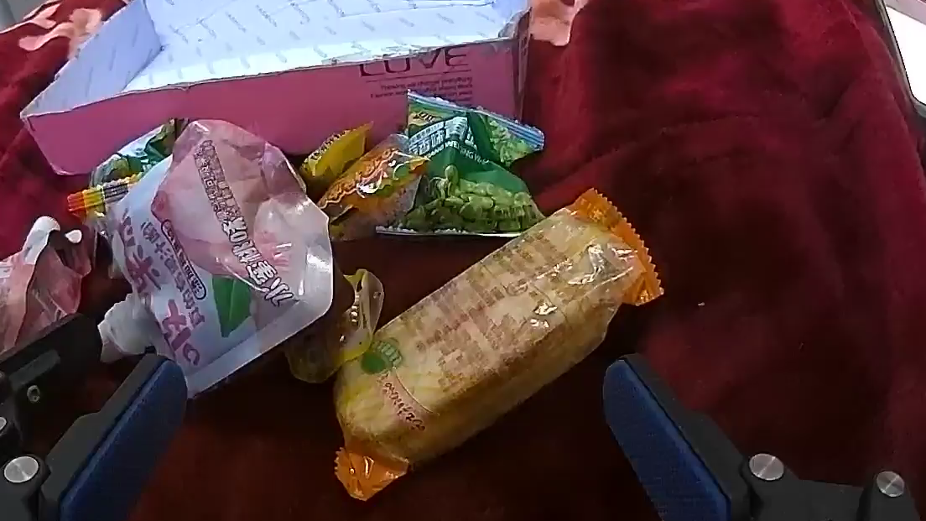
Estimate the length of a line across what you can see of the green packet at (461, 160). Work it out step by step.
True size ≈ 4.4 cm
Opposite edges: (460, 233), (463, 113)
Size in pixels = √((463 − 460)² + (233 − 113)²) = 120 px
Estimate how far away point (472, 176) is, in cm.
18.2
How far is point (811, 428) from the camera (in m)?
0.098
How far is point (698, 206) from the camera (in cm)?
15.1
